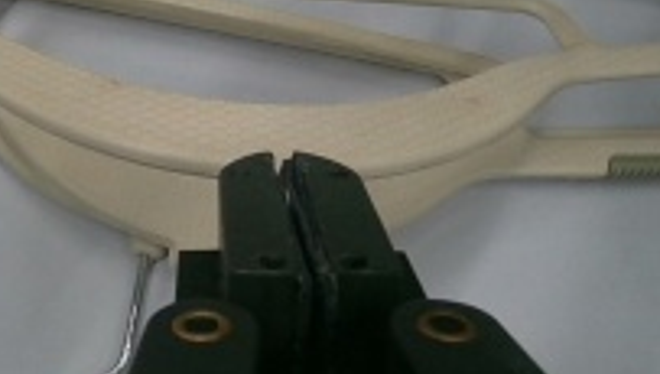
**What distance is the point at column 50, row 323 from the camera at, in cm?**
That's 15.6 cm.

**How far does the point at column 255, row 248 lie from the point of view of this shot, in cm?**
8.0 cm.

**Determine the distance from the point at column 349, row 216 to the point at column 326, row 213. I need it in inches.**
Roughly 0.1 in in a straight line.

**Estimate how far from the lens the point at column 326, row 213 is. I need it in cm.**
Close to 8.6 cm.

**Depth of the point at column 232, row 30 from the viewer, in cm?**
That's 19.8 cm.

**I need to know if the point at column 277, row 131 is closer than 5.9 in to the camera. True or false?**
true

